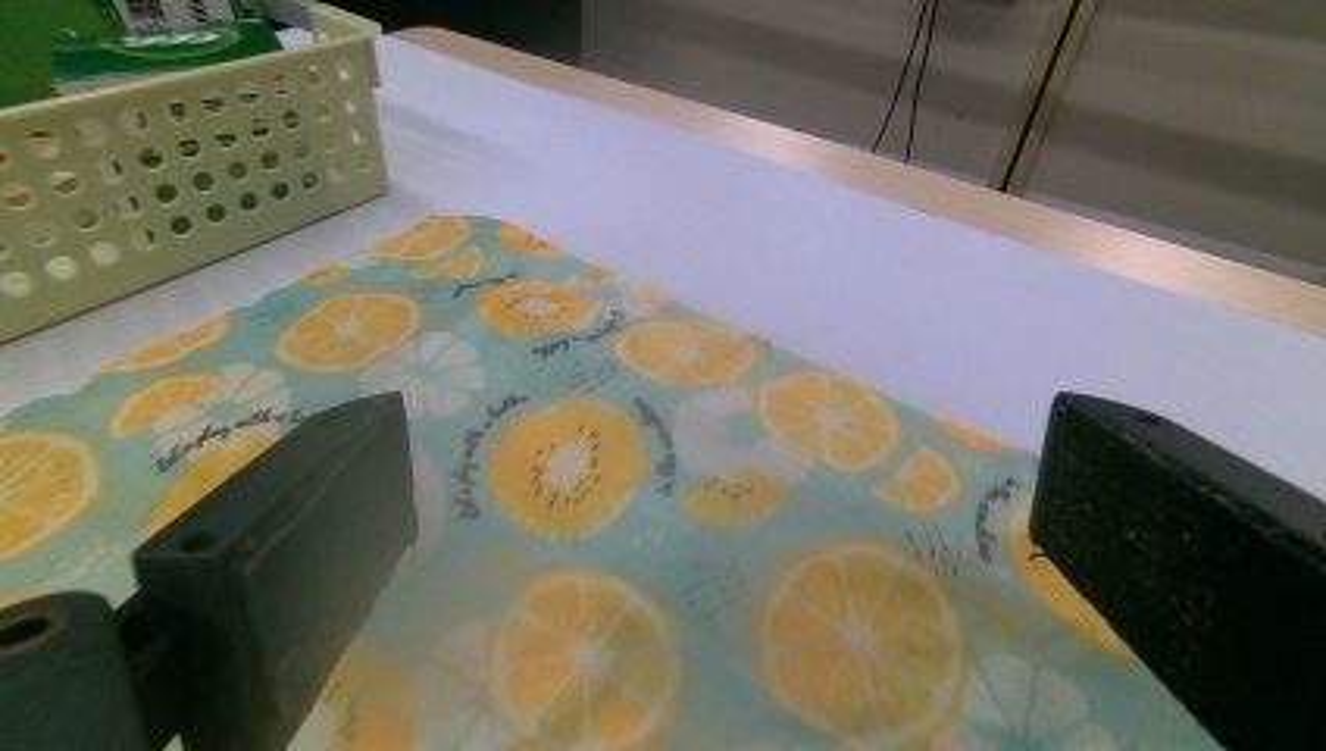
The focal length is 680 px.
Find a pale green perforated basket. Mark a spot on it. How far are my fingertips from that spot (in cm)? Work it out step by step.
Where the fingertips would meet: pixel (715, 414), depth ≈ 11.2 cm
Pale green perforated basket: pixel (164, 170), depth ≈ 27.2 cm
Ahead = object depth - fingertip depth = 27.2 - 11.2 = 16.0 cm
Right of the fingertips ≈ -21.0 cm
Down from the fingertips ≈ -8.9 cm
Distance = √(ahead² + right² + down²) = √(16.0² + (-21.0)² + (-8.9)²) = 27.9 cm
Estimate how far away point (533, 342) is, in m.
0.245
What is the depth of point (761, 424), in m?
0.231
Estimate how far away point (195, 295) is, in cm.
28.8
